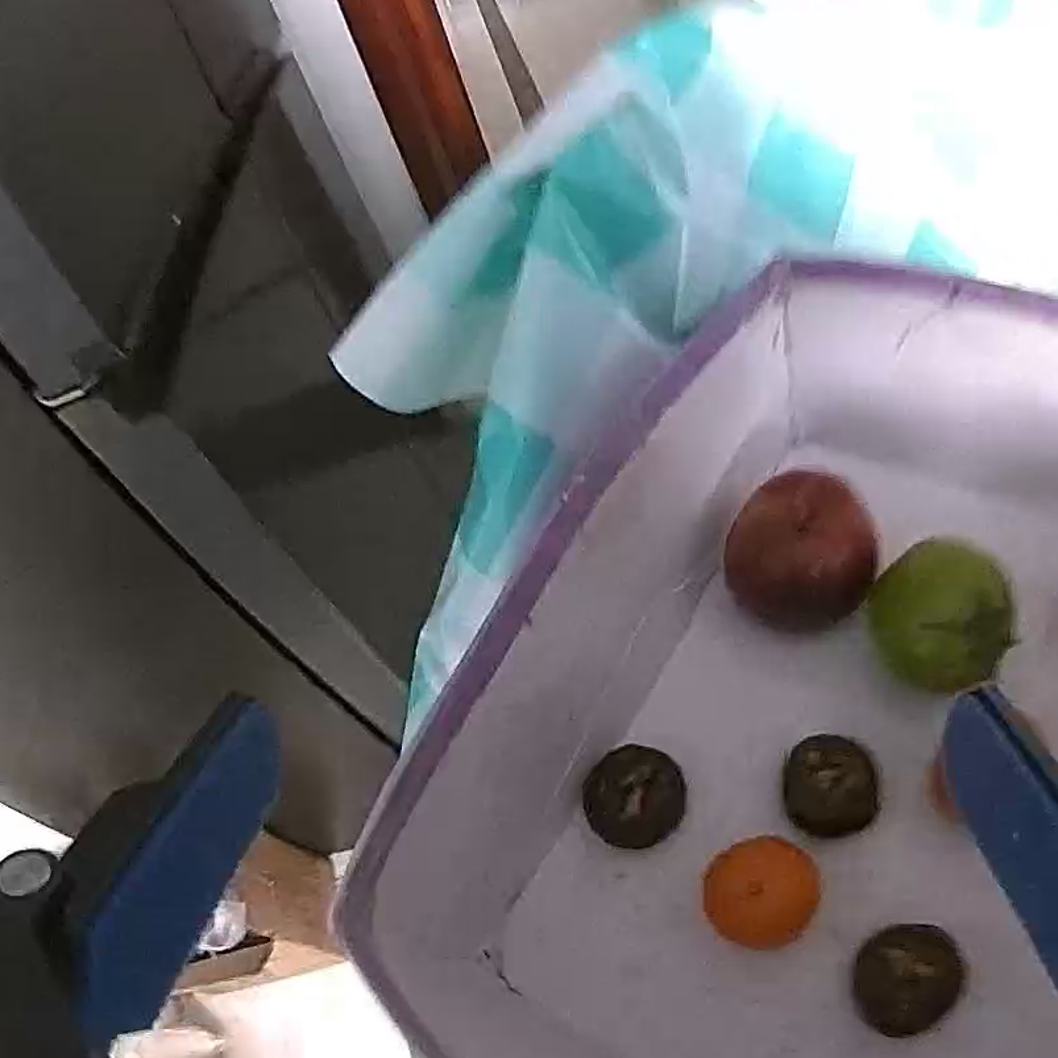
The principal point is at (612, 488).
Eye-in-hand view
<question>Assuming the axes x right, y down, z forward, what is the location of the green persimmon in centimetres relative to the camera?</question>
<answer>[11.8, 5.2, 27.2]</answer>
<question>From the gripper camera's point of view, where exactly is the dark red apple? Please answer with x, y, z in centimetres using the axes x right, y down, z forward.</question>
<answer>[7.0, 2.9, 30.1]</answer>
